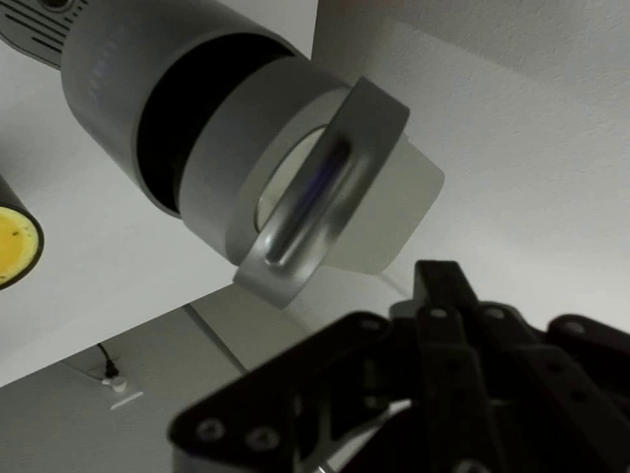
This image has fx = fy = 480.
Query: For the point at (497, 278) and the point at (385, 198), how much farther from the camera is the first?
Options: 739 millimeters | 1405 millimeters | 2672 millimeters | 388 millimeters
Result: 388 millimeters
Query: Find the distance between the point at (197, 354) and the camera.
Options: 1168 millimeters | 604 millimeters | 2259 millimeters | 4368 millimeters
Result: 1168 millimeters
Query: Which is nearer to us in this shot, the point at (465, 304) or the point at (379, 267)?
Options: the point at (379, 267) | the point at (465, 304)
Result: the point at (465, 304)
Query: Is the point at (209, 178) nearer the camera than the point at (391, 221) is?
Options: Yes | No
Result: Yes
